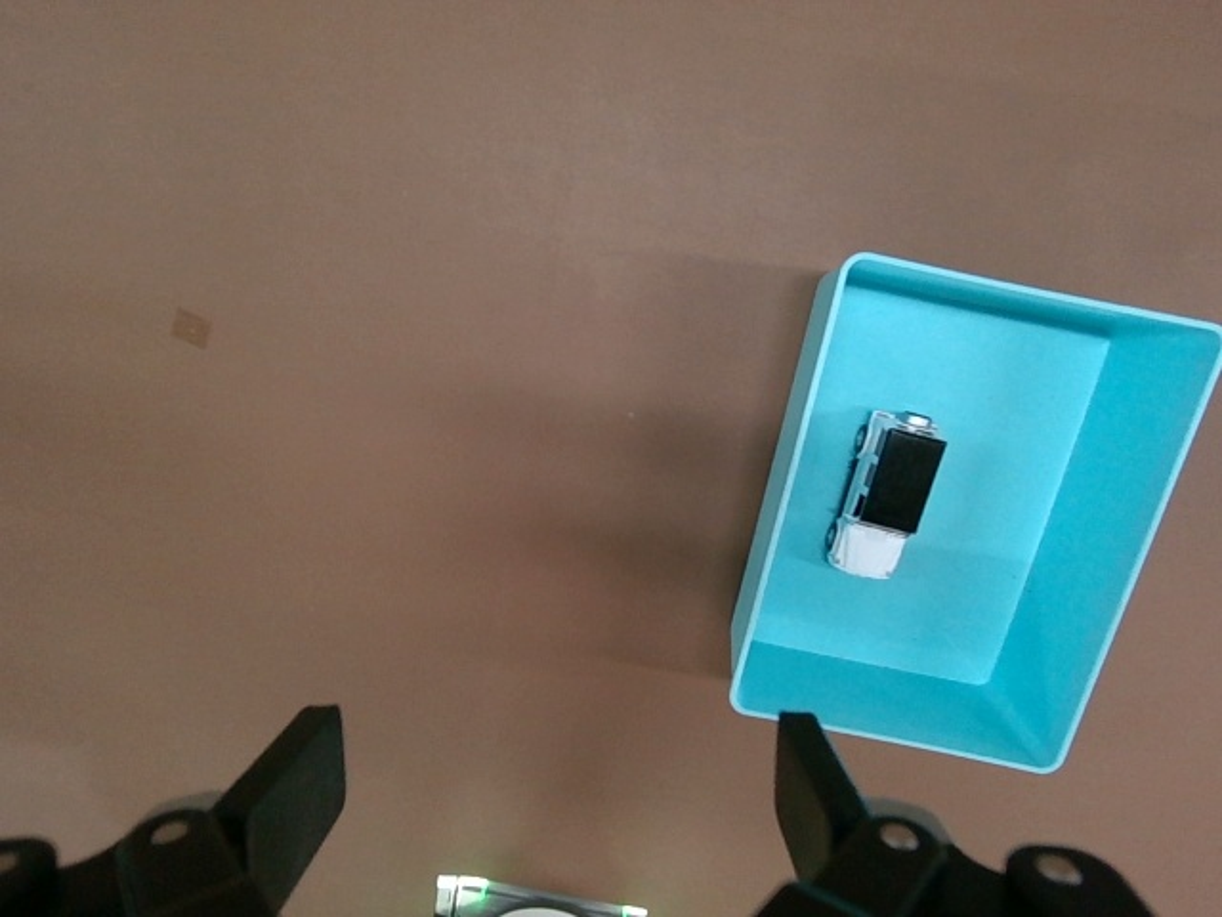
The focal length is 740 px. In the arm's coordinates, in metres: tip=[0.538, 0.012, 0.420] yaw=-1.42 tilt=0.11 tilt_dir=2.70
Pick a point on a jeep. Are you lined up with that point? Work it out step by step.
Jeep: pixel (890, 493)
Spot straight below the gripper: (629, 425)
Error right in the image: about 0.189 m
Error up in the image: about -0.042 m
Image right, in the arm's axes = (cos(yaw), sin(yaw)) = (cos(-1.42), sin(-1.42)) = (0.150, -0.989)
Image up, in the arm's axes = (-sin(yaw), cos(yaw)) = (0.989, 0.150)
Move = error right * image right + error up * image up = 0.189 * (0.150, -0.989) + (-0.042) * (0.989, 0.150) = (-0.013, -0.193) m
Goal = tip + move = (0.538, 0.012) + (-0.013, -0.193) = (0.525, -0.181) m
Length of the move = sqrt((-0.013)^2 + (-0.193)^2) = 0.193 m
Lined up (within 0.02 m)? 0.193 >= 0.02, so no
